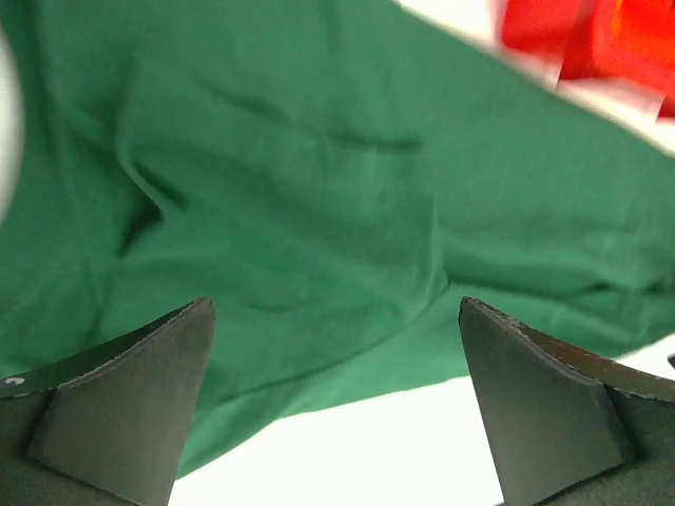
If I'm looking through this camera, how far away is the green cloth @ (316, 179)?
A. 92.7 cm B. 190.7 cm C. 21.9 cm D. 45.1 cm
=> C. 21.9 cm
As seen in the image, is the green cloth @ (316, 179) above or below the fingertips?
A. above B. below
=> A. above
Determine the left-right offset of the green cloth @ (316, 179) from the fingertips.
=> 1.1 cm to the left
